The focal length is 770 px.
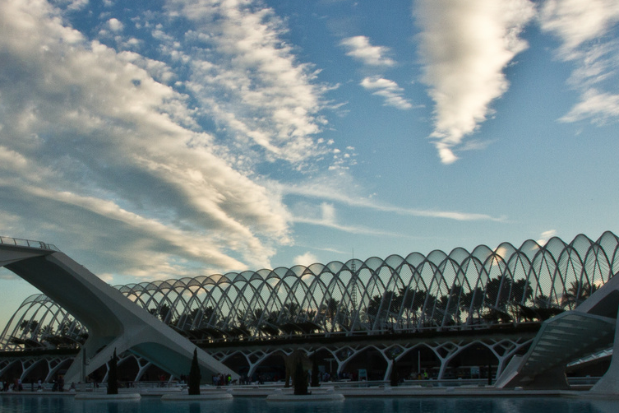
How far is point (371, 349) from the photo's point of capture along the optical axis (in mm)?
68267

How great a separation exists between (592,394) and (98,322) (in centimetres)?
3360

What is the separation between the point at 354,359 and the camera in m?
71.5

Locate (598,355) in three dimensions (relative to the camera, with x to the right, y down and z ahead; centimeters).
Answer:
(1293, 685, 3683)

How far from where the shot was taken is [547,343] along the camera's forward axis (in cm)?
3013

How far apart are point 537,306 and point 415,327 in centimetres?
1018

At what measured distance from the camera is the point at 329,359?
231ft

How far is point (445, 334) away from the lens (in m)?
59.1

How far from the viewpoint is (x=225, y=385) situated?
47037 millimetres

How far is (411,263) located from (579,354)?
130ft

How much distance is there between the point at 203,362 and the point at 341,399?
25004 millimetres

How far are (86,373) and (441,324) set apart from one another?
3277cm

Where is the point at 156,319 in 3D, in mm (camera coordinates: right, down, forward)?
(-9946, 7339, 48943)

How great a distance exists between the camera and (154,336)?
1918 inches

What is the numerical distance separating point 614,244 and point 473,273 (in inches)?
448

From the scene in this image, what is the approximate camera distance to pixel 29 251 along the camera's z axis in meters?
43.6

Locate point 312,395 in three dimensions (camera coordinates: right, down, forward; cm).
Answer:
(8, 683, 2780)

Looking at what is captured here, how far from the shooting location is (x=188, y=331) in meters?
76.5
